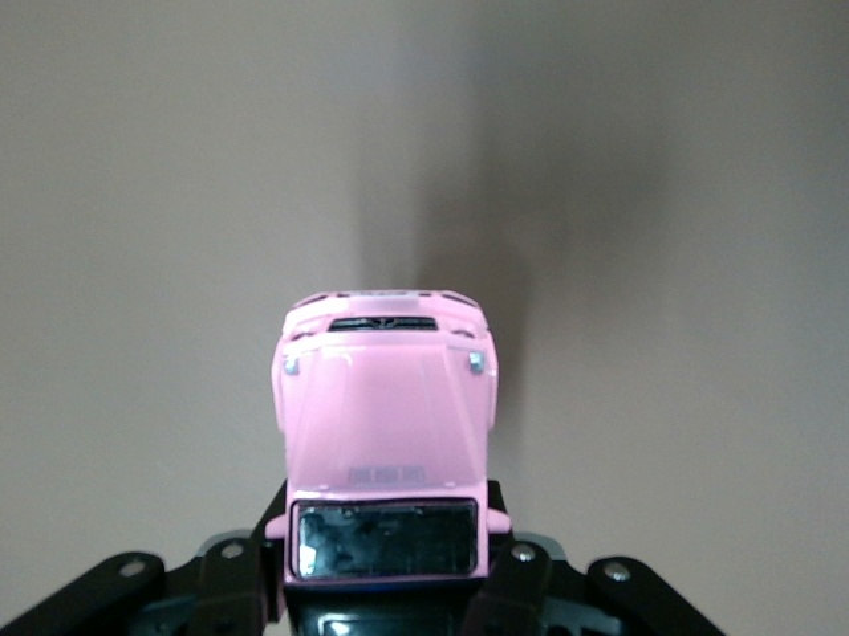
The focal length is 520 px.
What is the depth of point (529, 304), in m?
0.256
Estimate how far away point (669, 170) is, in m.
0.244
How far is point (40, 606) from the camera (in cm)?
9.8
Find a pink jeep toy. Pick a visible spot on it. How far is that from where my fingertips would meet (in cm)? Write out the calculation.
Where the fingertips would meet: at (394, 506), depth ≈ 16.4 cm
Pink jeep toy: at (385, 376), depth ≈ 11.5 cm
Ahead = object depth − fingertip depth = 11.5 − 16.4 = -4.9 cm
Right of the fingertips ≈ 0.1 cm
Down from the fingertips ≈ -4.7 cm
Straight-line distance = √(ahead² + right² + down²) = √((-4.9)² + 0.1² + (-4.7)²) = 6.8 cm
